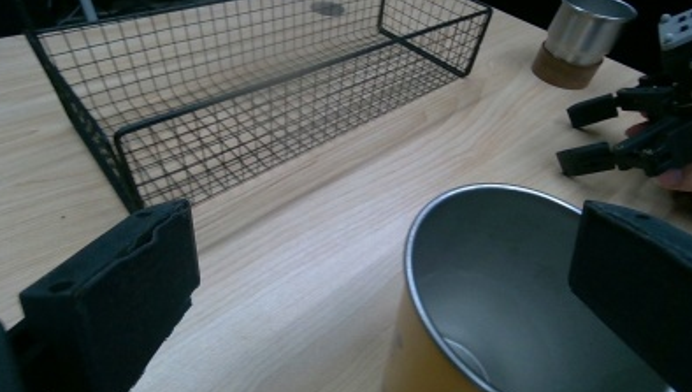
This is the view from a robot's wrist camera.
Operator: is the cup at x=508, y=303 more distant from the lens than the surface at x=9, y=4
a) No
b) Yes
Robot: a
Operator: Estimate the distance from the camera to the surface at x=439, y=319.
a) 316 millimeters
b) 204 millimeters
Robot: b
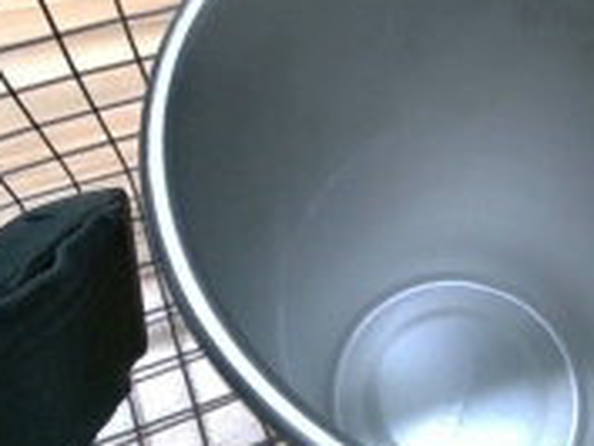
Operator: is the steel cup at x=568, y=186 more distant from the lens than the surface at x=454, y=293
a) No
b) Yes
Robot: a
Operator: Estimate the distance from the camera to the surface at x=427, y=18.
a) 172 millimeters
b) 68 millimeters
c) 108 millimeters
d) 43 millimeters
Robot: c
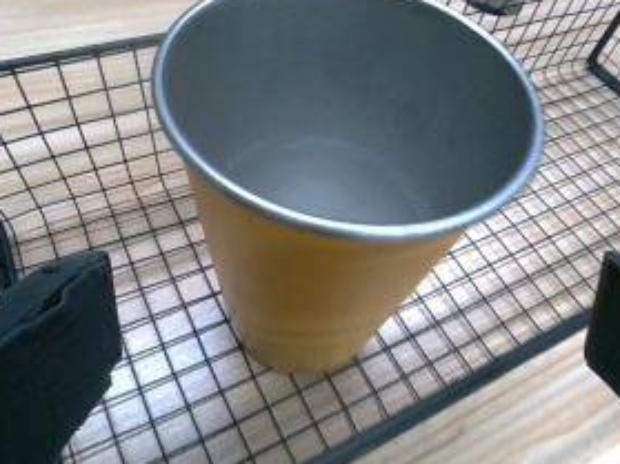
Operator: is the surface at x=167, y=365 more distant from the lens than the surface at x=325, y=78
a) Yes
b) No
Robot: a
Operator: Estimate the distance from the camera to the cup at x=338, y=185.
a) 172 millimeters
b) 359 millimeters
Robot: a
